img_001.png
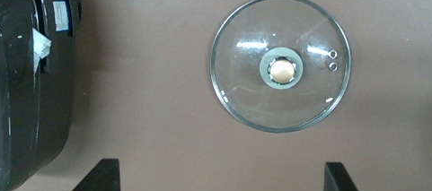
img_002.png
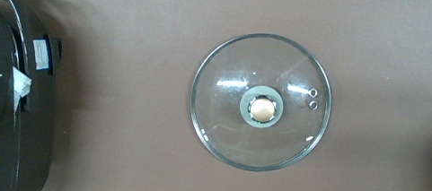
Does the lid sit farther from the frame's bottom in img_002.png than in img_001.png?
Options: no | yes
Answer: no
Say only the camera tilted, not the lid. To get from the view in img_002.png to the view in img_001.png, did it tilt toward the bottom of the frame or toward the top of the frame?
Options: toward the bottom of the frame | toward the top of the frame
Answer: toward the bottom of the frame
